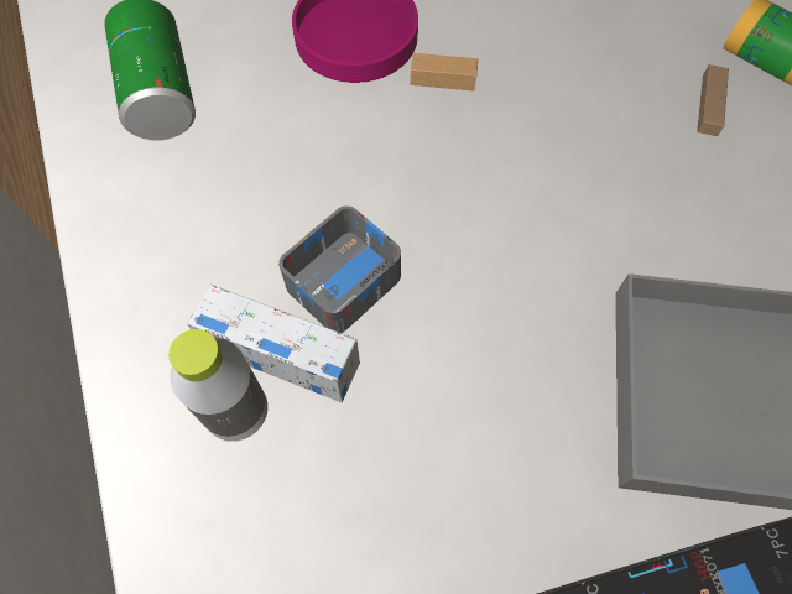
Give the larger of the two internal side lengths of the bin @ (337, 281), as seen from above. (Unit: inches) 2.9 inches
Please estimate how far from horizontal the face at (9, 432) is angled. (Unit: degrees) 90 deg
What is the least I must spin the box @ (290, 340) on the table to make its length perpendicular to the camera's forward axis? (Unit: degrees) 22 deg
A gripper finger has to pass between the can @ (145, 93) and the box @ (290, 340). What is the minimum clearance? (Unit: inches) 7.4 inches
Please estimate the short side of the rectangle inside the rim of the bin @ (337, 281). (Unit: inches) 2.5 inches
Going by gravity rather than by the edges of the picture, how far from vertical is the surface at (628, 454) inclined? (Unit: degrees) 2 deg
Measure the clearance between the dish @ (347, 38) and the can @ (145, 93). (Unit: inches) 4.3 inches
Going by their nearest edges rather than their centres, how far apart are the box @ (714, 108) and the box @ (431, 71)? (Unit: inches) 8.4 inches
